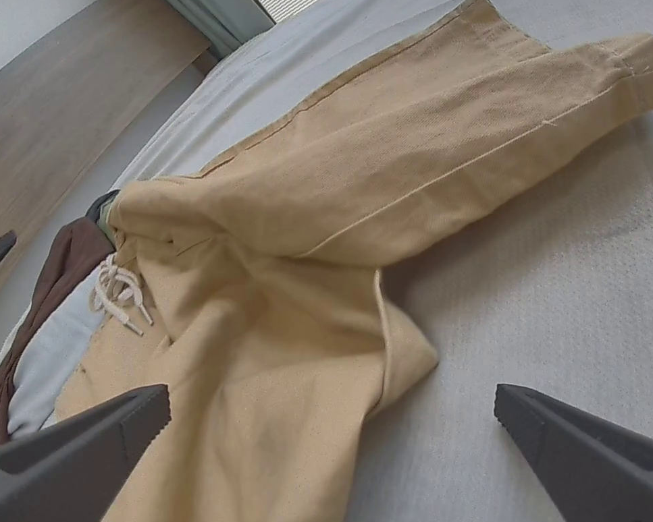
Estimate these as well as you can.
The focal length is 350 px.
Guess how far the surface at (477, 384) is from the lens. 0.108 m
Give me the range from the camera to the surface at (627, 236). 0.095 m
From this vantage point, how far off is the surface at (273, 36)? 0.835 m
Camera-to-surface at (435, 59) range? 0.230 m
